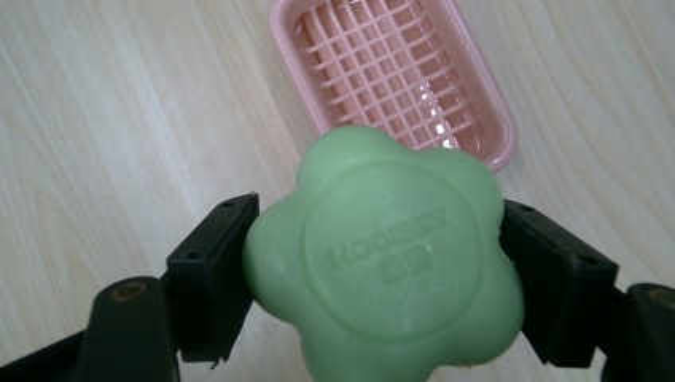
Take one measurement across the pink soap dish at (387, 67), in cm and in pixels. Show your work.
Actual span ≈ 9.3 cm
Edges: (296, 85), (497, 85)
Span in the image = 497 - 296 = 201 px
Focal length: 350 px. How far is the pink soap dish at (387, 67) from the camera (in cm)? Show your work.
Distance from the camera = focal length × actual span / span in the image = 350 × 9.3 / 201 = 16.2 cm
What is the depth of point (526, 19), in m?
0.193
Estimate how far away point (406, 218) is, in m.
0.067
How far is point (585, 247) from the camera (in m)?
0.068
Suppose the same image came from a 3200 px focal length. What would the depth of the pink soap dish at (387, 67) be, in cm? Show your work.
Distance from the camera = focal length × actual span / span in the image = 3200 × 9.3 / 201 = 148.1 cm
